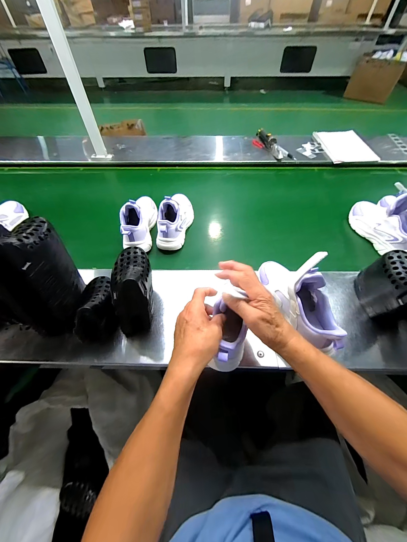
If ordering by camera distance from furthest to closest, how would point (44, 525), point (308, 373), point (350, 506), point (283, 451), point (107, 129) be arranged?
point (107, 129)
point (44, 525)
point (283, 451)
point (350, 506)
point (308, 373)

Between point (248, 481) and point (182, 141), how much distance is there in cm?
122.2

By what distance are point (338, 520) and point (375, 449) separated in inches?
11.27

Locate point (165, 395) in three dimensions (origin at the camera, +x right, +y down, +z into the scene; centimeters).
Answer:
(-4.9, 16.0, 27.3)

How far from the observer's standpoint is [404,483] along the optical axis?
0.236 meters

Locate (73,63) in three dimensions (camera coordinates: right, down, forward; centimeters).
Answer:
(-41.7, -66.4, 68.2)

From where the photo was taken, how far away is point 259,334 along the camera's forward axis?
32.2cm

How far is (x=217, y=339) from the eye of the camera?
12.75 inches

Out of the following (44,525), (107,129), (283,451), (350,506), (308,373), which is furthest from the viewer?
(107,129)

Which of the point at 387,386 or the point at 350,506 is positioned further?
the point at 387,386

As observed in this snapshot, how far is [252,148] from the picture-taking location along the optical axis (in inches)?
37.60

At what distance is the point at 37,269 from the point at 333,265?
2.311 feet

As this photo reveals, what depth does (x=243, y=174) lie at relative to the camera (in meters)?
0.882

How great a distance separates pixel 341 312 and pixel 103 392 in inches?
28.88

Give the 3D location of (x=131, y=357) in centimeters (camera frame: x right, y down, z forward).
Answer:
(-16.1, 19.5, 47.8)

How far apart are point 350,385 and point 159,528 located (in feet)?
0.922

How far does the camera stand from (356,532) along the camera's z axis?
385mm

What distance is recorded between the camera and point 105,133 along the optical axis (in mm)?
1690

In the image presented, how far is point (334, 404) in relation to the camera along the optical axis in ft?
0.944

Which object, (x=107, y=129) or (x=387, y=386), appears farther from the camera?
(x=107, y=129)

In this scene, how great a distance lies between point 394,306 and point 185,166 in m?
0.865

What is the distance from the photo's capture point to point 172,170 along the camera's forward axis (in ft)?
2.927

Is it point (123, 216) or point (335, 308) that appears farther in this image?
point (123, 216)
